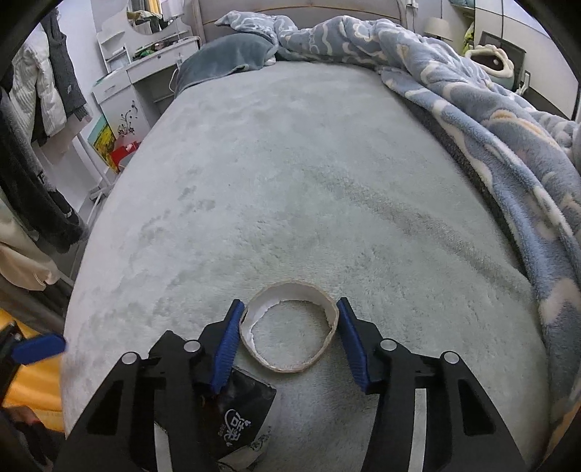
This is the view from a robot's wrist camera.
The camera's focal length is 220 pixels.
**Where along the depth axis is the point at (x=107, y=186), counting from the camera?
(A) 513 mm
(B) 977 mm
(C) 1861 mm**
B

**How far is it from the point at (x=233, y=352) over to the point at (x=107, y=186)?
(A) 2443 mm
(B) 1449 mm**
B

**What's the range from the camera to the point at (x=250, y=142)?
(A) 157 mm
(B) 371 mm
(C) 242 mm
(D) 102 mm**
C

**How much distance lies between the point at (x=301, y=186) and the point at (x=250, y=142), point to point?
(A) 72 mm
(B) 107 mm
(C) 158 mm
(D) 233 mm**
B

